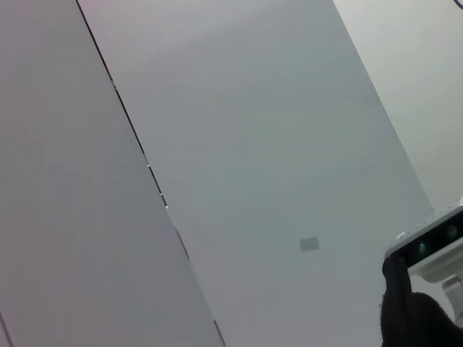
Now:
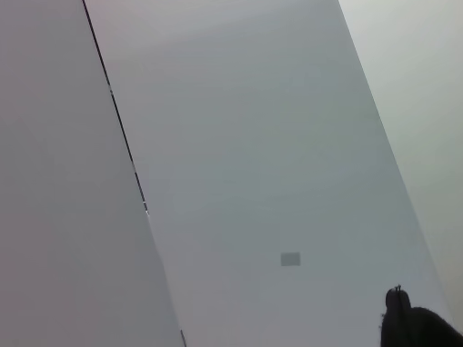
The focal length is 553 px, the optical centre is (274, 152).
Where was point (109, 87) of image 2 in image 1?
[121, 100]
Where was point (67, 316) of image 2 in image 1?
[109, 320]
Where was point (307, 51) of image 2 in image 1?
[305, 45]
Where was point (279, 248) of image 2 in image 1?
[297, 235]
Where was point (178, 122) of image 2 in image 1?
[189, 126]
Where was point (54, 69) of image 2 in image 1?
[68, 91]
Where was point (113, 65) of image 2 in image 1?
[122, 78]
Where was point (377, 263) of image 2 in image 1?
[391, 241]
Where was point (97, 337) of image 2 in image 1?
[138, 336]
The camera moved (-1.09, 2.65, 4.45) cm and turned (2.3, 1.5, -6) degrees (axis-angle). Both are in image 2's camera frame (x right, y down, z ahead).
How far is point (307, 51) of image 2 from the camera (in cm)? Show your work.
Match in image 1: (305, 45)
Lens distortion: small
With the camera's turn undone = (305, 45) rotated by (-2.3, -1.5, 6) degrees = (300, 71)
Disparity in y = 71 − 51 = 20 px
Pixels from centre = 71 − 152 = -81 px
Depth = (focal length × move down − pixels from centre × move ahead) ÷ disparity = (553 × 2.65 − (-81) × 4.45) ÷ 20 = (1465.45 − (-360.45)) ÷ 20 = 1825.9 ÷ 20 = 91.3 cm
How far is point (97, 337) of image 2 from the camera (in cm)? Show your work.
Match in image 1: (138, 336)
Lens distortion: small
With the camera's turn undone = (138, 336) rotated by (-2.3, -1.5, 6) degrees = (100, 346)
Disparity in y = 346 − 337 = 9 px, too small to triangulate
Estimated depth ≈ 69.1 cm
